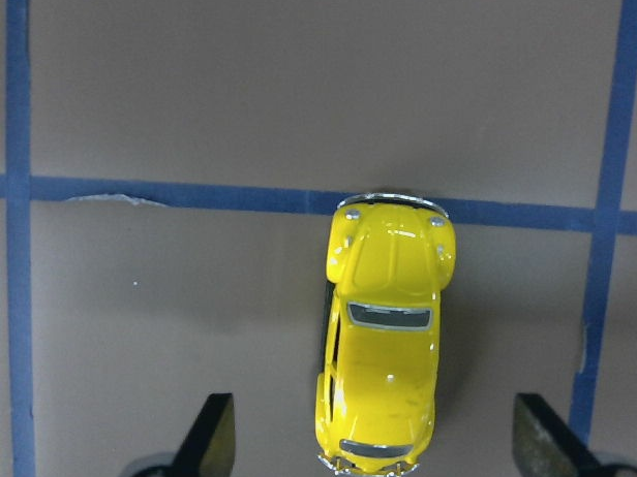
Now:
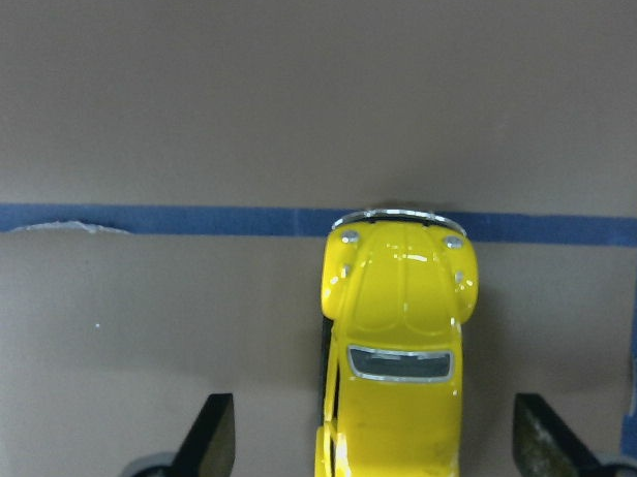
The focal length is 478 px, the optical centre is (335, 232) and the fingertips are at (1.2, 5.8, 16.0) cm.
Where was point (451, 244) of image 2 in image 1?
[435, 223]
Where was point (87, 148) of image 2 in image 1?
[133, 132]
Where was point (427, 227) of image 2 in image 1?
[416, 209]
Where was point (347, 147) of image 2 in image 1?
[353, 139]
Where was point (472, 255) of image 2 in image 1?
[451, 233]
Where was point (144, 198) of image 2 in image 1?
[180, 177]
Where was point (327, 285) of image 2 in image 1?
[332, 253]
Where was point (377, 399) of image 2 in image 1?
[370, 342]
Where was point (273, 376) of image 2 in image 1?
[282, 329]
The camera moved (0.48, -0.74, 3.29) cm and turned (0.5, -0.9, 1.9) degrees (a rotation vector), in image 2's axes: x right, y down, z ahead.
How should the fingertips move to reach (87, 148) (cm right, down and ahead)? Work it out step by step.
Match in image 1: (133, 132)
Lens distortion: small
Without the rotation = (133, 132) rotated by (-0.5, 0.9, -1.9) degrees = (139, 144)
Parallax in x = 139 - 87 = 52 px
Pixels from centre = 139 - 335 = -196 px
Depth = (focal length * move right - pixels from centre * move ahead) / parallax = (478 * 0.48 - (-196) * 3.29) / 52 = (229.44 - (-644.84)) / 52 = 874.28 / 52 = 16.8 cm
Right of the camera = (x - centre x) * depth / focal length = (87 - 335) * 16.8 / 478 = -8.7 cm
Down from the camera = (y - centre y) * depth / focal length = (148 - 232) * 16.8 / 478 = -3.0 cm
Offset = (right, down, depth) - fingertips = (-8.7, -3.0, 16.8) - (1.2, 5.8, 16.0) = (-9.9, -8.8, 0.8) cm
Would closing now pinch that exact spot? no
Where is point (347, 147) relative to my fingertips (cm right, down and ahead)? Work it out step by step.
Match in image 1: (353, 139)
Lens distortion: small
Without the rotation = (353, 139) rotated by (-0.5, 0.9, -1.9) degrees = (357, 143)
Parallax in x = 357 - 347 = 10 px
Pixels from centre = 357 - 335 = 22 px
Depth = (focal length * move right - pixels from centre * move ahead) / parallax = (478 * 0.48 - 22 * 3.29) / 10 = (229.44 - 72.38) / 10 = 157.06 / 10 = 15.7 cm
Right of the camera = (x - centre x) * depth / focal length = (347 - 335) * 15.7 / 478 = 0.4 cm
Down from the camera = (y - centre y) * depth / focal length = (147 - 232) * 15.7 / 478 = -2.8 cm
Offset = (right, down, depth) - fingertips = (0.4, -2.8, 15.7) - (1.2, 5.8, 16.0) = (-0.8, -8.6, -0.3) cm
Would closing now pinch that exact spot? no
